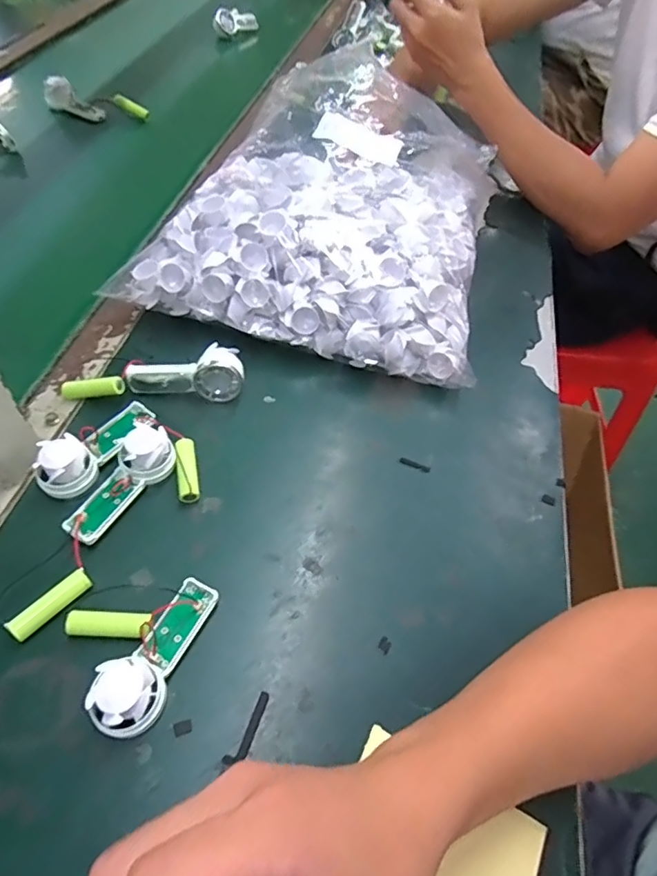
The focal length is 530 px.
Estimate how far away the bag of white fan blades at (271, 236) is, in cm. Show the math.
Endpoints: (104, 285), (473, 385)
Physical size ≈ 39.8 cm
Size in pixels = √((473 − 104)² + (385 − 285)²) = 382 px
Depth = focal length × physical size ÷ size in pixels = 530 × 39.8 ÷ 382 = 55.2 cm
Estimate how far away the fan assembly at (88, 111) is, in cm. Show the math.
Endpoints: (43, 87), (148, 119)
Physical size ≈ 15.9 cm
Size in pixels = √((148 − 43)² + (119 − 87)²) = 110 px
Depth = focal length × physical size ÷ size in pixels = 530 × 15.9 ÷ 110 = 76.6 cm
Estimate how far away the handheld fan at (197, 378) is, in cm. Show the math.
Endpoints: (124, 369), (243, 383)
Physical size ≈ 10.2 cm
Size in pixels = √((243 − 124)² + (383 − 369)²) = 120 px
Depth = focal length × physical size ÷ size in pixels = 530 × 10.2 ÷ 120 = 45.0 cm
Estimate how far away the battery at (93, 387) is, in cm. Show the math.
Endpoints: (60, 392), (125, 384)
Physical size ≈ 5.4 cm
Size in pixels = √((125 − 60)² + (392 − 384)²) = 65 px
Depth = focal length × physical size ÷ size in pixels = 530 × 5.4 ÷ 65 = 44.0 cm
